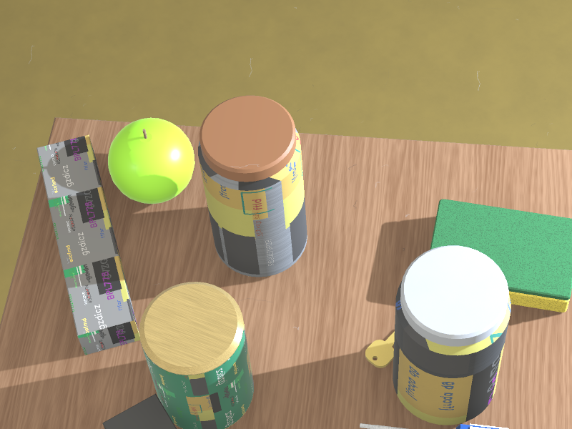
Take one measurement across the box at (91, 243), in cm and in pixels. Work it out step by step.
Real span ≈ 4.6 cm
Endpoints: (59, 251), (115, 238)
Span in the image = √((115 - 59)² + (251 - 238)²) = 57 px
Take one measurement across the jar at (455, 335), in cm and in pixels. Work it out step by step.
Real span ≈ 7.7 cm
Endpoints: (395, 324), (503, 345)
Span in the image = √((503 - 395)² + (345 - 324)²) = 110 px
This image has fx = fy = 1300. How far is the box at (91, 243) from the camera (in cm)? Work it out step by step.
Distance from the camera = focal length × real span / span in the image = 1300 × 4.6 / 57 = 104.9 cm
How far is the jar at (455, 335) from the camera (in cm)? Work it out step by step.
Distance from the camera = focal length × real span / span in the image = 1300 × 7.7 / 110 = 91.0 cm
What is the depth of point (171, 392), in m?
0.931
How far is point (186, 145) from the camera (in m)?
1.073
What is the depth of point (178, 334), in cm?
91.0
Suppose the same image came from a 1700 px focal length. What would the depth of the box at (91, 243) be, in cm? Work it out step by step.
Distance from the camera = focal length × real span / span in the image = 1700 × 4.6 / 57 = 137.2 cm
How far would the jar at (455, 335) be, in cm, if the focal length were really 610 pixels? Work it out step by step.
Distance from the camera = focal length × real span / span in the image = 610 × 7.7 / 110 = 42.7 cm
